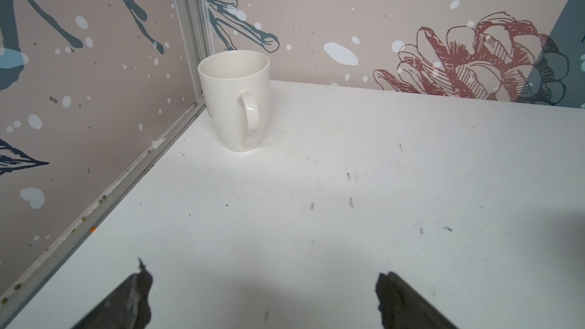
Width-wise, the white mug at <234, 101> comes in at 7.5cm.
